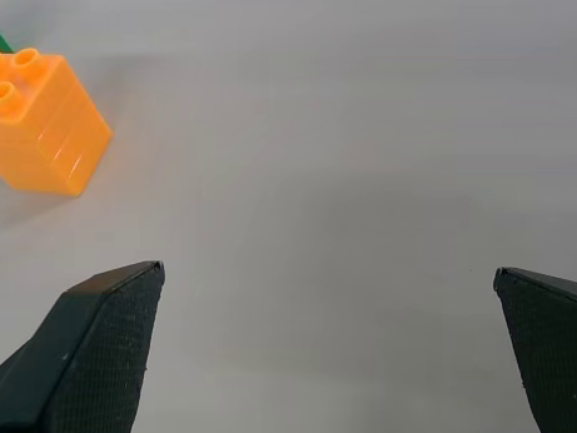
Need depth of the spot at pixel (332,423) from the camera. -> Around 12.0 centimeters
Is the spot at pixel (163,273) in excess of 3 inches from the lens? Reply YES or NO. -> YES
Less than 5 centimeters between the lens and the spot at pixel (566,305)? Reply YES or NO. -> NO
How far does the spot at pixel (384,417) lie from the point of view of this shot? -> Around 11.6 centimeters
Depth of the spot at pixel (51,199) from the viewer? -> Around 20.1 centimeters
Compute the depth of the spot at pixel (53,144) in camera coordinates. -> Around 18.8 centimeters
